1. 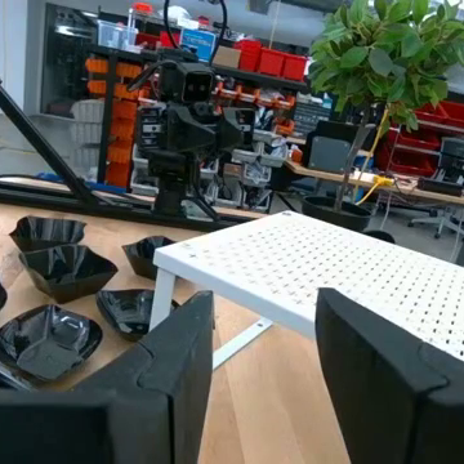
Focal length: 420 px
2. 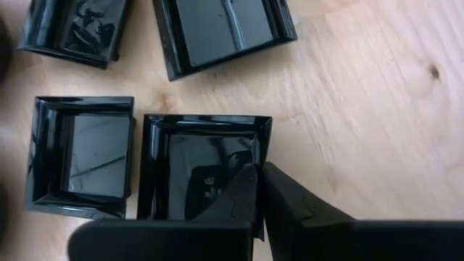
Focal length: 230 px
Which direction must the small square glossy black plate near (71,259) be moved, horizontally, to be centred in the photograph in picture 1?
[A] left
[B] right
[B]

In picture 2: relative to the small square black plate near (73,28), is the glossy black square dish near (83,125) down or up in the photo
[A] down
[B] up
[A]

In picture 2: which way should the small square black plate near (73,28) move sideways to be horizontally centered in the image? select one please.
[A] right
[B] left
[A]

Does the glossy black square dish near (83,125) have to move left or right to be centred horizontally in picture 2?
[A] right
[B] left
[A]

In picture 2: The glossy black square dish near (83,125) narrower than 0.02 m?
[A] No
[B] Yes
[A]

